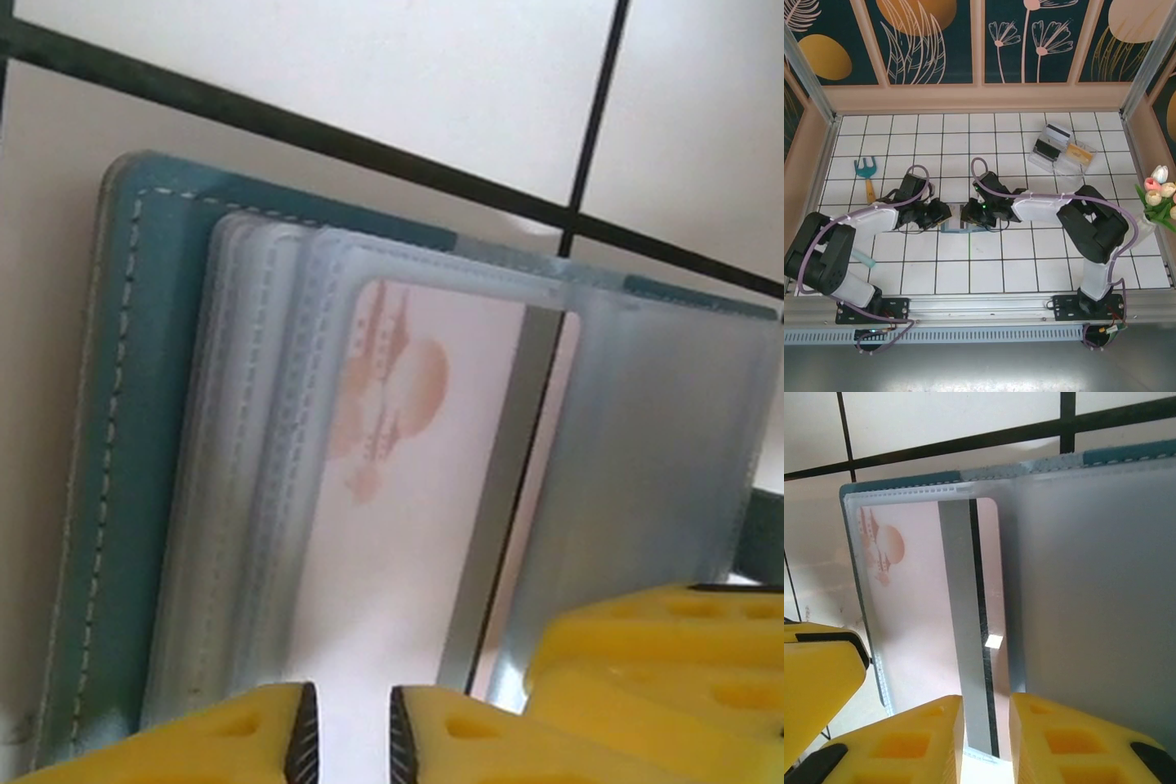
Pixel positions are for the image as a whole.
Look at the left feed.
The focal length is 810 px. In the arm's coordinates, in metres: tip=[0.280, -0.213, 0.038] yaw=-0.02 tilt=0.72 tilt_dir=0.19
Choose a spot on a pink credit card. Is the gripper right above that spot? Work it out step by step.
Pink credit card: pixel (409, 444)
Where the gripper would land: (293, 673)
Gap right in the picture ~ 0.019 m
Gap up in the picture ~ 0.027 m
Picture right, in the arm's axes = (cos(yaw), sin(yaw)) = (cos(-0.02), sin(-0.02)) = (1.000, -0.020)
Picture up, in the arm's axes = (-sin(yaw), cos(yaw)) = (0.020, 1.000)
Move = gap right * picture right + gap up * picture up = 0.019 * (1.000, -0.020) + 0.027 * (0.020, 1.000) = (0.020, 0.027) m
Goal = tip + move = (0.280, -0.213) + (0.020, 0.027) = (0.300, -0.186) m
Distance to move = sqrt(0.020**2 + 0.027**2) = 0.034 m
Lined up (within 0.02 m)? 0.034 >= 0.02, so no
